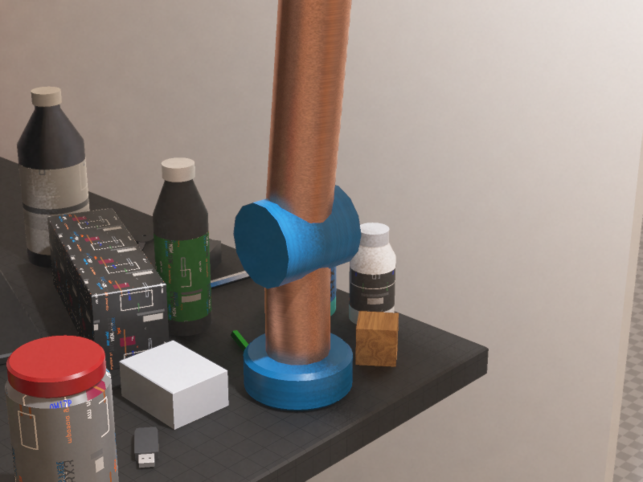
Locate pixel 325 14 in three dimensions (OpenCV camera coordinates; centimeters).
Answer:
(0.3, -16.4, 86.7)

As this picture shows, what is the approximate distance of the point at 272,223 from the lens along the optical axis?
0.935 m

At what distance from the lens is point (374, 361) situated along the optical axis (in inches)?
41.97

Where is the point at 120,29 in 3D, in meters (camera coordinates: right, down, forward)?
(-0.292, -0.307, 1.733)

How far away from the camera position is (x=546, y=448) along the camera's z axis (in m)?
1.394

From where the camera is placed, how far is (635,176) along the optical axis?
1.211 m

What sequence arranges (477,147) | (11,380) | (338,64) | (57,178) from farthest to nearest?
1. (477,147)
2. (57,178)
3. (338,64)
4. (11,380)

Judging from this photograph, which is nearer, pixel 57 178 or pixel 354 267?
pixel 354 267

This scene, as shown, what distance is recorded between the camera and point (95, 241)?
1139mm

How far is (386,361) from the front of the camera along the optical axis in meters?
1.065

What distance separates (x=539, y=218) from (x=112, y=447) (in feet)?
2.086

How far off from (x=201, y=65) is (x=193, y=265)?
59.6 cm

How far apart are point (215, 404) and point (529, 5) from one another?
21.60 inches

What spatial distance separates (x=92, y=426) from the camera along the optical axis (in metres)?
0.806

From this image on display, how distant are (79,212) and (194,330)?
224 mm

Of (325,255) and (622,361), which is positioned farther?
(622,361)

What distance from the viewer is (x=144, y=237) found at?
1.337 metres
